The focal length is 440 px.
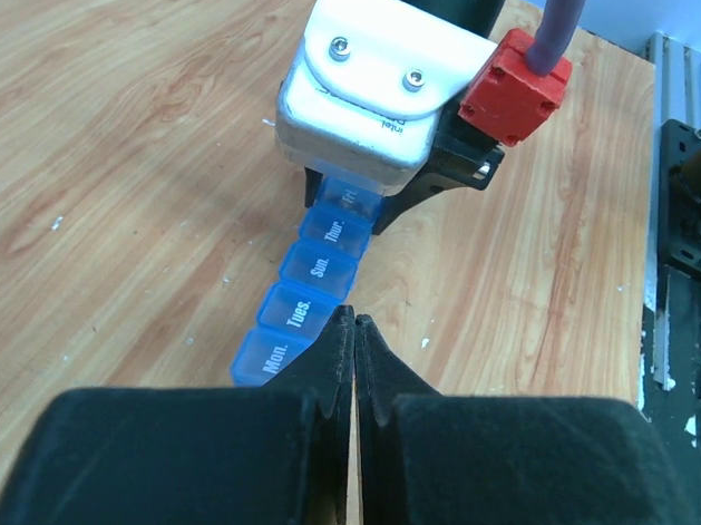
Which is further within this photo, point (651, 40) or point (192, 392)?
point (651, 40)

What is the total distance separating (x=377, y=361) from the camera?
0.316 ft

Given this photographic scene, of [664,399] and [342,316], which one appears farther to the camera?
[664,399]

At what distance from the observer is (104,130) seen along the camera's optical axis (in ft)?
0.921

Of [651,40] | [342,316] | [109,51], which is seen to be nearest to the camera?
[342,316]

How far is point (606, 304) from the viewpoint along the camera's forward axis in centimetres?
29.9

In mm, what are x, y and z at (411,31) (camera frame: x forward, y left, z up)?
(110, -16, 58)

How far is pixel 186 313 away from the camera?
0.231 meters

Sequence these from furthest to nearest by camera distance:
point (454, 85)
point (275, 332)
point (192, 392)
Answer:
1. point (275, 332)
2. point (454, 85)
3. point (192, 392)

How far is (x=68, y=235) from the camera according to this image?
0.784 feet

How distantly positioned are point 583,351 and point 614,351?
2.5cm

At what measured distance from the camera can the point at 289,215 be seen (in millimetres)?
279

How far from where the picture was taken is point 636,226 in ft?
1.148

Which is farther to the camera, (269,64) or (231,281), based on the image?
(269,64)

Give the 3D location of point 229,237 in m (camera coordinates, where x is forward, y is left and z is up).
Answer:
(0.261, 0.072, 0.015)

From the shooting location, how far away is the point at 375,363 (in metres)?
0.095

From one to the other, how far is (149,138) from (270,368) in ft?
0.601

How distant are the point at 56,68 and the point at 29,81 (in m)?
0.021

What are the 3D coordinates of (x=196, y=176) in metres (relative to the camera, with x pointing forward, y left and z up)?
(0.279, 0.098, 0.055)

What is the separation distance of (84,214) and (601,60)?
1.760 feet

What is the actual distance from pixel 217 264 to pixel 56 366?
0.299 ft

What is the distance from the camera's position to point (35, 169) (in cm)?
25.5

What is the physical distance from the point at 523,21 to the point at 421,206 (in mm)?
333
